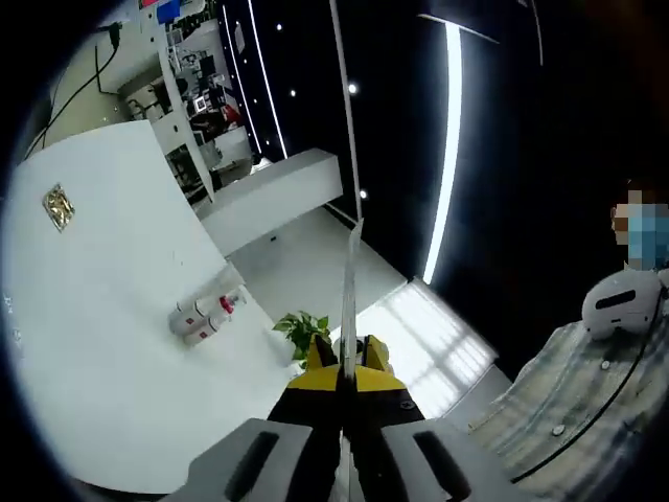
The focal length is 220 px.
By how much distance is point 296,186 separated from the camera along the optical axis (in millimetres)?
2862

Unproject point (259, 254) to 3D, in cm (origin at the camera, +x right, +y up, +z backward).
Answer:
(-144.6, 17.8, -359.0)

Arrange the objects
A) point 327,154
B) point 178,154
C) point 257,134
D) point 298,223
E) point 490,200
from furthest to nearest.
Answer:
point 257,134 → point 298,223 → point 327,154 → point 178,154 → point 490,200

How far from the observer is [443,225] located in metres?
1.986

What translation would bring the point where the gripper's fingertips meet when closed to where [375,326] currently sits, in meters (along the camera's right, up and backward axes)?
(0.409, -0.747, -2.643)

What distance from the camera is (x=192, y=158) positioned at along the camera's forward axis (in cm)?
167.2

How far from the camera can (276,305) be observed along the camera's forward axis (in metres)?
2.983

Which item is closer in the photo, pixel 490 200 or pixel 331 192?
pixel 490 200

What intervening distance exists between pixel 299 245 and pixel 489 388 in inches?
143.02

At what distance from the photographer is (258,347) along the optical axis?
90.2cm

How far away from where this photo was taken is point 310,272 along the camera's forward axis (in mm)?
3333

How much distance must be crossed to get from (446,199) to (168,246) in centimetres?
199.0

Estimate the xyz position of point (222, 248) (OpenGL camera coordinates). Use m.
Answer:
(-1.682, 0.230, -2.708)

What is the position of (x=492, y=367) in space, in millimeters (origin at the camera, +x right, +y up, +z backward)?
(1958, -1350, -2199)

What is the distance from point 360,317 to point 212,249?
218.5 centimetres

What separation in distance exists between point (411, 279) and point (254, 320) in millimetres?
2505

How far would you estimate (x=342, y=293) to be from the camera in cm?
308.2

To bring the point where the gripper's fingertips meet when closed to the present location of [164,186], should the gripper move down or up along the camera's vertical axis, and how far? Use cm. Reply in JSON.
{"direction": "up", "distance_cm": 35.5}

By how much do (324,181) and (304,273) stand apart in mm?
1406

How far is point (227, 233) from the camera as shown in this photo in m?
2.637

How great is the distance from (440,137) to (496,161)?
68.0cm

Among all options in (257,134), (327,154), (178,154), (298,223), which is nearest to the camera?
(178,154)

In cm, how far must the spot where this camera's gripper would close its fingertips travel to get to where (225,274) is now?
35.2

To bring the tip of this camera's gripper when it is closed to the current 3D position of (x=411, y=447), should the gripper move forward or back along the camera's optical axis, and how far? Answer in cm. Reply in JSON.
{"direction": "back", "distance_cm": 8.0}

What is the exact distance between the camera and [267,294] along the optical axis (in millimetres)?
3106

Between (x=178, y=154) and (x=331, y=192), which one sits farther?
(x=331, y=192)

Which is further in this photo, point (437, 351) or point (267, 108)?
point (267, 108)
